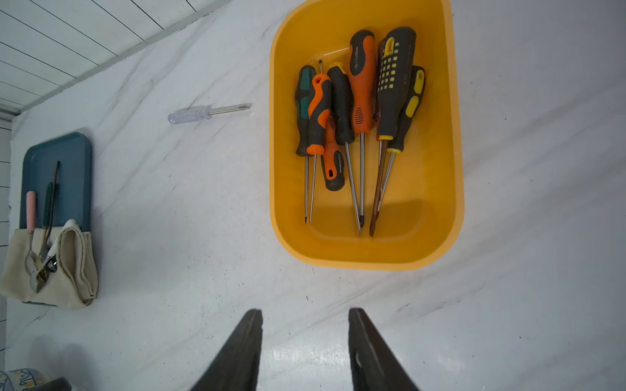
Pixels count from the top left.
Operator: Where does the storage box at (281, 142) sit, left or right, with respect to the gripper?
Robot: left
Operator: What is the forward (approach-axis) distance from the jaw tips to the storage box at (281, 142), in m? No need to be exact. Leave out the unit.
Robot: 0.17
